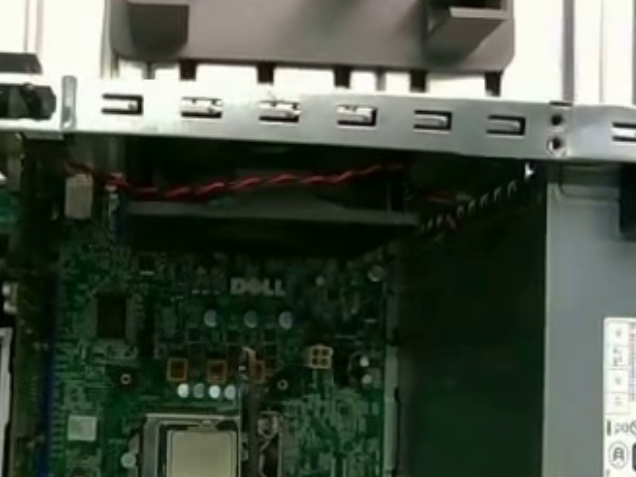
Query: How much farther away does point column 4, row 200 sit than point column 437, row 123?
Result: 123 millimetres farther.
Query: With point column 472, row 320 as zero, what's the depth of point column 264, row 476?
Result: by 55 millimetres
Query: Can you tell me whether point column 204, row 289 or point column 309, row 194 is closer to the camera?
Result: Closer: point column 309, row 194
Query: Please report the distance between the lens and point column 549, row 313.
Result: Point column 549, row 313 sits about 246 millimetres away.
